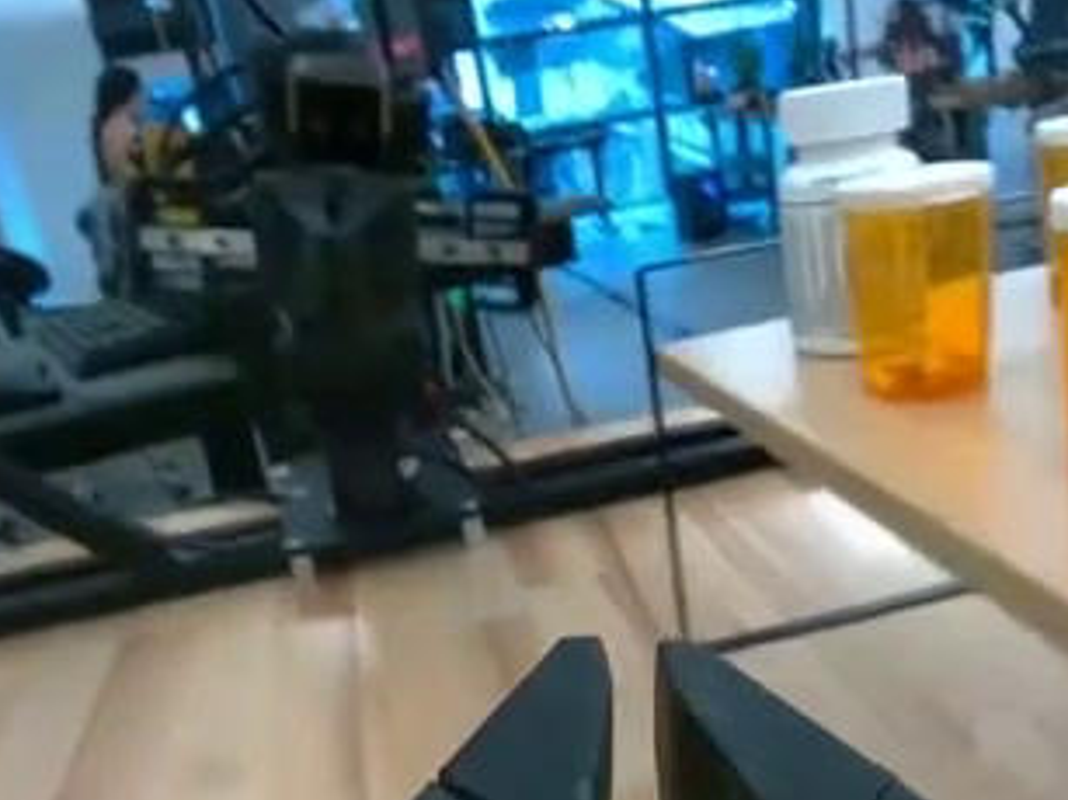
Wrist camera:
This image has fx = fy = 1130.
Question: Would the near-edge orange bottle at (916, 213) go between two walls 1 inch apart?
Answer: nope

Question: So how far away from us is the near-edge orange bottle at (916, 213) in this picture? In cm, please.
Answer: Looks like 32.3 centimetres.

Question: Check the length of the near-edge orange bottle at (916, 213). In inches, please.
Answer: I'd say 2.7 inches.

